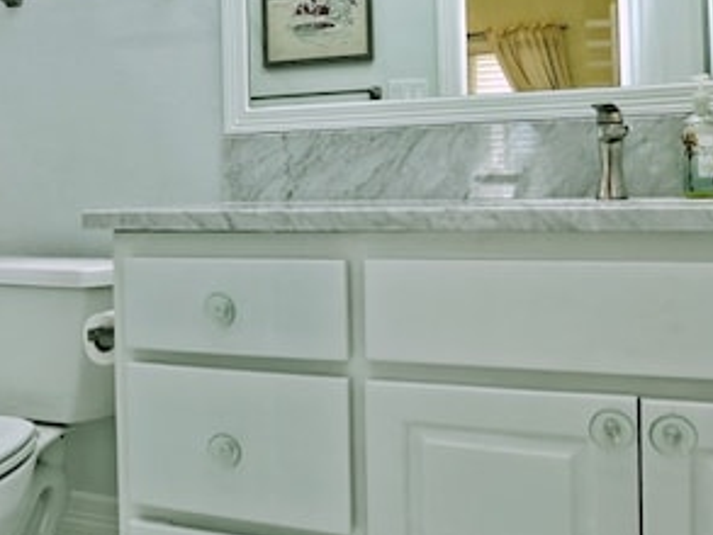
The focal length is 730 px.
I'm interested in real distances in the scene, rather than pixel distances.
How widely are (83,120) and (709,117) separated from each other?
135cm

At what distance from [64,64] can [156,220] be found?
2.84 feet

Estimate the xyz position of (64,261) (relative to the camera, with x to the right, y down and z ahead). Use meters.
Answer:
(-0.68, -0.02, 1.65)

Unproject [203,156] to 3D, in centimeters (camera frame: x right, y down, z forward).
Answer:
(-36, -26, 165)

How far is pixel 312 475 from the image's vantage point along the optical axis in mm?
1084

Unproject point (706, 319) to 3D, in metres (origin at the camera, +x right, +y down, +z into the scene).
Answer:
(0.40, 0.05, 0.94)

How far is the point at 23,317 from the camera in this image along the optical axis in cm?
155

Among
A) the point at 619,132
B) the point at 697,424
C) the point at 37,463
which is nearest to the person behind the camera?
the point at 697,424

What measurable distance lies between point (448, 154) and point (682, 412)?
0.70 meters

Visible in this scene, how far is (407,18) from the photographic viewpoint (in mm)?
1490

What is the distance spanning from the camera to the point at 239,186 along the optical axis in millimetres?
1625

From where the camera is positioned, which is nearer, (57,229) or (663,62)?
(663,62)

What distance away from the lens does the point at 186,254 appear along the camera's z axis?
1112 millimetres

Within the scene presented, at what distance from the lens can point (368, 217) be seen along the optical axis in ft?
3.33

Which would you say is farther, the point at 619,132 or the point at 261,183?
the point at 261,183

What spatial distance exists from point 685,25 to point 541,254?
721mm

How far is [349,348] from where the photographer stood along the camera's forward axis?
1058 millimetres

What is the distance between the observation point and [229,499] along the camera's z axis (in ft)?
3.70

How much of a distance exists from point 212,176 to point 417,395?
83 cm

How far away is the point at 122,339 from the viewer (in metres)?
1.16

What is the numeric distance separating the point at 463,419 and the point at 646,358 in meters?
0.24

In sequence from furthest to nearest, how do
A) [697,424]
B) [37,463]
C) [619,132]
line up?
[37,463] → [619,132] → [697,424]
